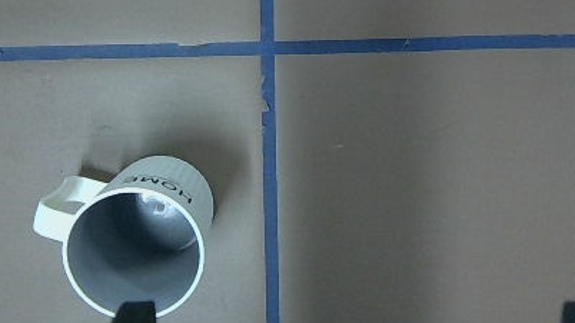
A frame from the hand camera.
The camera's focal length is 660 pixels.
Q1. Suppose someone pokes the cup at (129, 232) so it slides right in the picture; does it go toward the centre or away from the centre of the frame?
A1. toward the centre

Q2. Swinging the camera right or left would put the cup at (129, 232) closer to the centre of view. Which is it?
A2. left

